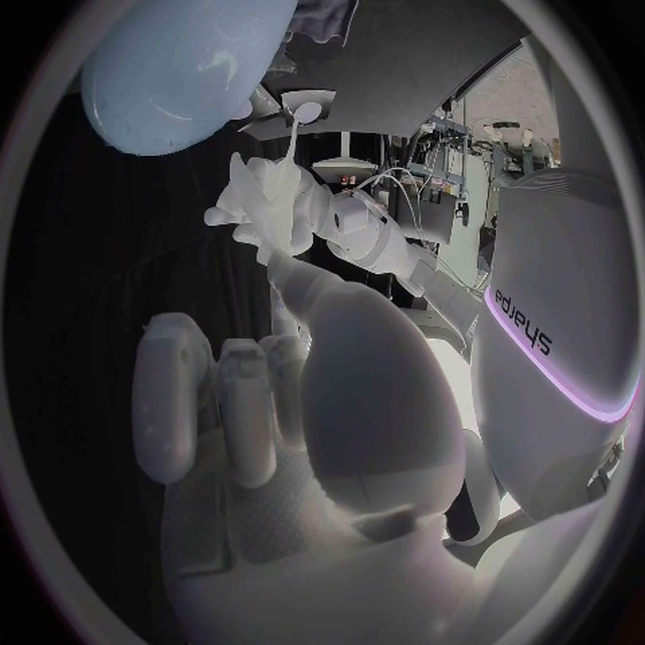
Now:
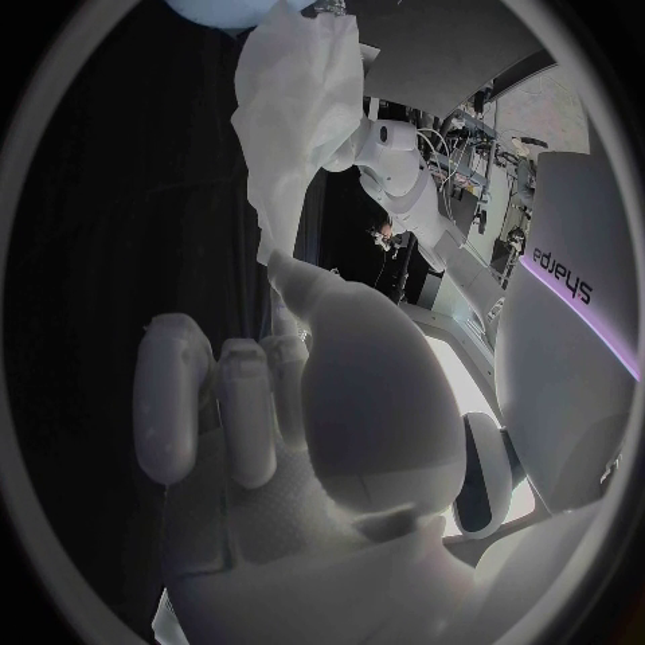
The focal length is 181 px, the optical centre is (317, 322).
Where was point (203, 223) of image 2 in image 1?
[193, 281]
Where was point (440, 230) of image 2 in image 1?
[413, 262]
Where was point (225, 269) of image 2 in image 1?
[219, 318]
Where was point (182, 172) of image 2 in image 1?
[167, 238]
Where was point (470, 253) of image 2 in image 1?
[446, 273]
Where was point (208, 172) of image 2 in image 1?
[192, 231]
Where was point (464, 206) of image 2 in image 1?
[443, 208]
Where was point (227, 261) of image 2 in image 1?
[220, 310]
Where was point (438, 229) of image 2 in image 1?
[411, 262]
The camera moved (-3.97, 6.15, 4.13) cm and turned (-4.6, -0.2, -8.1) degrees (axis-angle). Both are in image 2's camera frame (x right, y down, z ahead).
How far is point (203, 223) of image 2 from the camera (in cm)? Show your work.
Match in image 1: (193, 281)
Lens distortion: too large to triangulate
Estimated depth ≈ 66.4 cm
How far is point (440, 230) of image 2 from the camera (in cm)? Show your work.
Match in image 1: (413, 262)
Lens distortion: too large to triangulate
Estimated depth ≈ 36.2 cm
